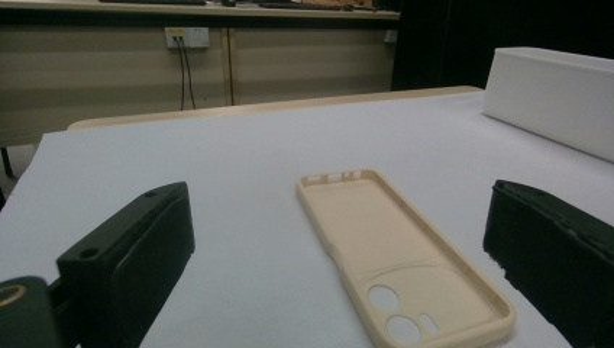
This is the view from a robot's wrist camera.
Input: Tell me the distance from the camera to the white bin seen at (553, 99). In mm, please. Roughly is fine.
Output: 391 millimetres
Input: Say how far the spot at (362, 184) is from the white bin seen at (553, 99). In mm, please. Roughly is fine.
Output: 294 millimetres
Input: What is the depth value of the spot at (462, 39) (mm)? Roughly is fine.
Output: 1303 millimetres
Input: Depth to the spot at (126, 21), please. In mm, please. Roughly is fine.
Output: 1132 millimetres
